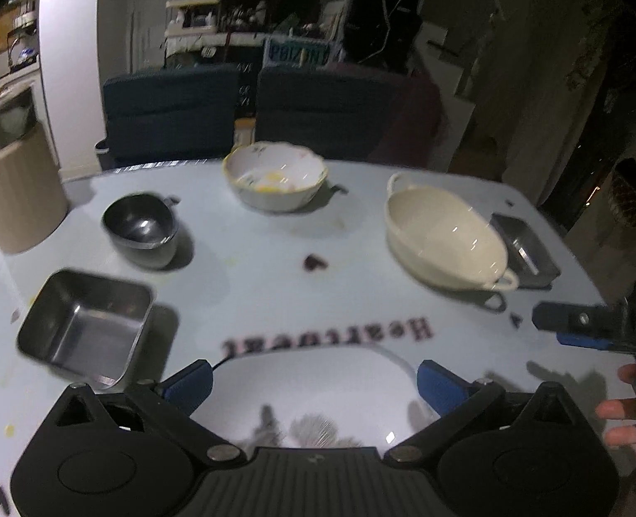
Give the 3D distance separating the surface at (149, 48) and the white table at (283, 286). (Unit: centimeters)
Answer: 219.4
What's the depth of the floral bowl in this frame (centimeters)?
Answer: 46.4
